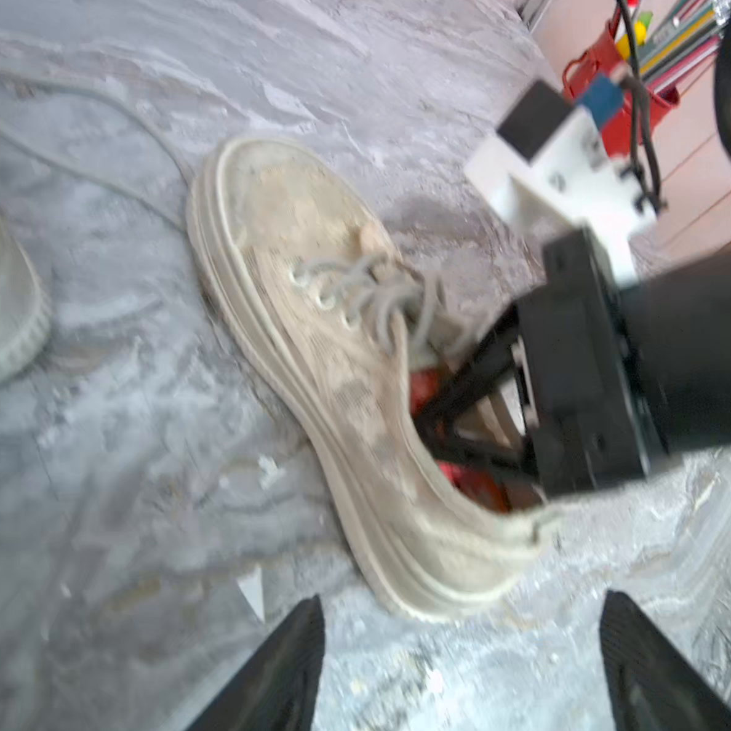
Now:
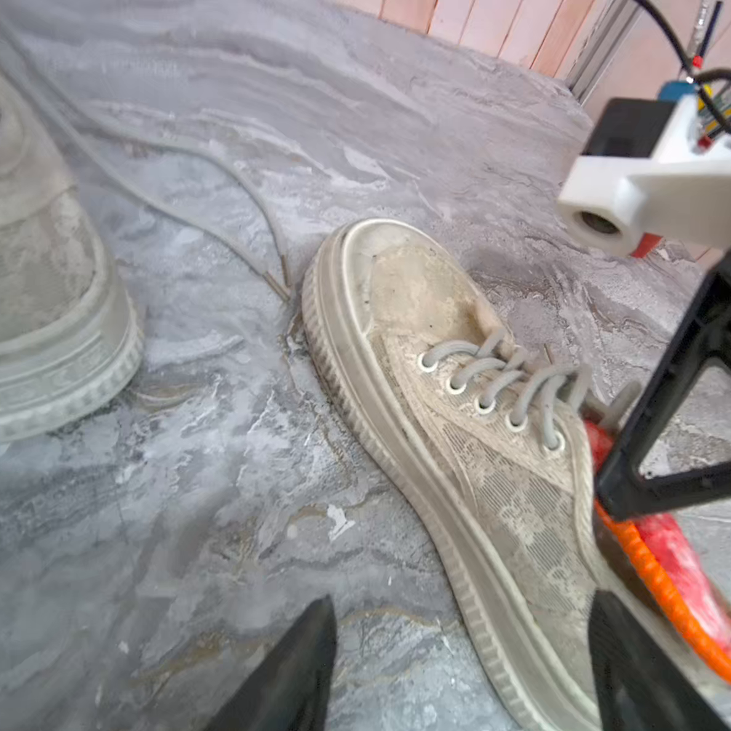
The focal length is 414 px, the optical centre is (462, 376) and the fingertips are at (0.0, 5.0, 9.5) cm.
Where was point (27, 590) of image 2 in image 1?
out of view
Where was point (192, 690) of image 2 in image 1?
[136, 622]
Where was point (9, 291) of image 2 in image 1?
out of view
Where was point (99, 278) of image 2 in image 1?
out of view
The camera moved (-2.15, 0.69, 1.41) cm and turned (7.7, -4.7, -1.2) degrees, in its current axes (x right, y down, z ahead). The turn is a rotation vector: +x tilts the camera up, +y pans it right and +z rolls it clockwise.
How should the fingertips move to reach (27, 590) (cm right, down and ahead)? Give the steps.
Same point in image 1: out of view, so can't triangulate
Depth by eye ≈ 12.8 cm
Right of the camera ≈ -13.5 cm
Down from the camera ≈ 6.2 cm
From the fingertips = (right, down, depth) − fingertips = (-13.5, 6.2, 12.8) − (0.0, 5.0, 9.5) = (-13.5, 1.2, 3.3) cm
Is that point where the fingertips would close? no
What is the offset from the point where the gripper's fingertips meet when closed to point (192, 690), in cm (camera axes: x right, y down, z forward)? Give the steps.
Same point in image 1: (136, 622)
Lens distortion: small
Without the rotation = (136, 622) rotated by (-7.7, 4.7, 1.2) degrees = (156, 678)
Shift in x = 156 − 192 = -36 px
Pixels from centre = 156 − 462 = -306 px
Depth = (focal length × move right − pixels from centre × move ahead) ÷ shift = (414 × (-2.15) − (-306) × 1.41) ÷ (-36) = (-890.1 − (-431.46)) ÷ (-36) = -458.64 ÷ (-36) = 12.7 cm
Right of the camera ≈ -8.3 cm
Down from the camera ≈ 9.0 cm
From the fingertips = (right, down, depth) − fingertips = (-8.3, 9.0, 12.7) − (0.0, 5.0, 9.5) = (-8.3, 4.0, 3.2) cm
Is that point where the fingertips would close? no
